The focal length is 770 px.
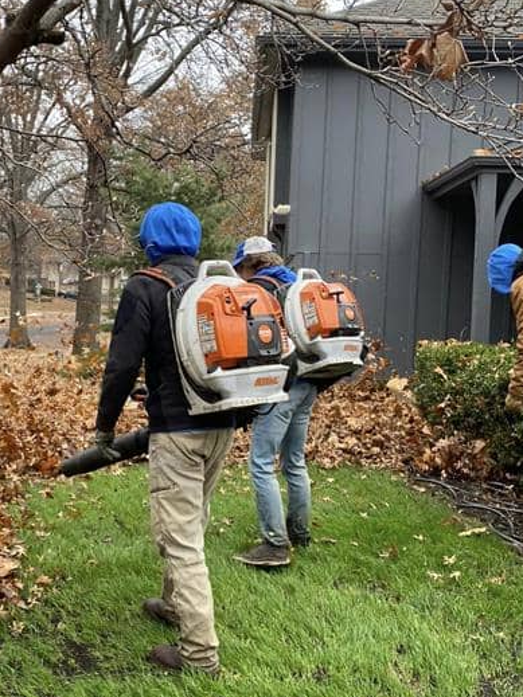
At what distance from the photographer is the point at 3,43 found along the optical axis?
4149 mm

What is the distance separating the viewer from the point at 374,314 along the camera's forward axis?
1265cm

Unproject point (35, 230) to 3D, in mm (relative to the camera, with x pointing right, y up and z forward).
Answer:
(-1755, 914, 5913)

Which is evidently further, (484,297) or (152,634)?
(484,297)

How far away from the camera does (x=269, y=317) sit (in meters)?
3.26

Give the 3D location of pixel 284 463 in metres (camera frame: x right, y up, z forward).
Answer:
(0.14, -0.74, 4.88)

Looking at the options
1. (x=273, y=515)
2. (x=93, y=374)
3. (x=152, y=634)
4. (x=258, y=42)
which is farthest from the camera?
(x=93, y=374)

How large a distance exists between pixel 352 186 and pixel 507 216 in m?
2.57

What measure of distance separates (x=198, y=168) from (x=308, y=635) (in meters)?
11.8

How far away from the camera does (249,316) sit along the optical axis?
126 inches

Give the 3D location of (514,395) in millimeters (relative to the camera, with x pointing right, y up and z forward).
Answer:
(1461, -280, 4570)

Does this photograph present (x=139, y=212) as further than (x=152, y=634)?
Yes

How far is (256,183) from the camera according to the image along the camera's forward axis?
943 inches

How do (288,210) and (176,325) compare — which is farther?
(288,210)

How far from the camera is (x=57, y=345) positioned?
2684 cm

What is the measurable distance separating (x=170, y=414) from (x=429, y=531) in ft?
9.21

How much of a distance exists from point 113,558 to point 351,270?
8.61 meters

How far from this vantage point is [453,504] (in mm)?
6204

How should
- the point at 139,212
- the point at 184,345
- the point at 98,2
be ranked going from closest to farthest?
1. the point at 184,345
2. the point at 139,212
3. the point at 98,2

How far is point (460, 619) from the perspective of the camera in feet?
12.9

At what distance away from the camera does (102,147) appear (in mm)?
6389

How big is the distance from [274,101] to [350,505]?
374 inches

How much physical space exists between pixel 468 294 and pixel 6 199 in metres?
8.94
